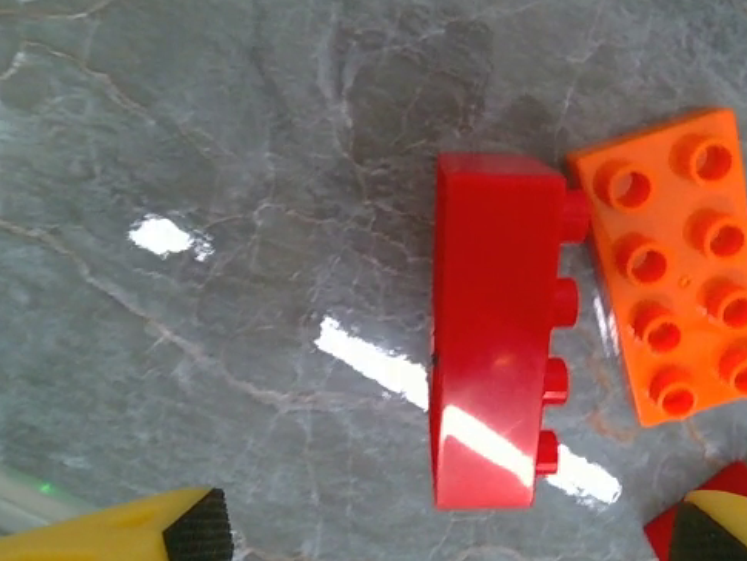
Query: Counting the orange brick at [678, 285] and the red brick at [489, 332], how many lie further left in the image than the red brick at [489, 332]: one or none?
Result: none
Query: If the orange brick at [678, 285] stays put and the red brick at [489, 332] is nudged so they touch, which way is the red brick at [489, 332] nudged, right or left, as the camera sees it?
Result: right
